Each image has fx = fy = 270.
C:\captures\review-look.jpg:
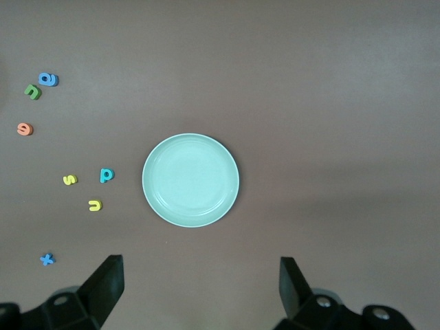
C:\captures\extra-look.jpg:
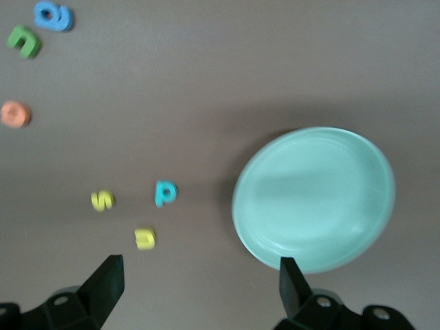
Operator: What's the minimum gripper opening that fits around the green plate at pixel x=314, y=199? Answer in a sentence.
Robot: For the green plate at pixel x=314, y=199, the width is 200 millimetres.
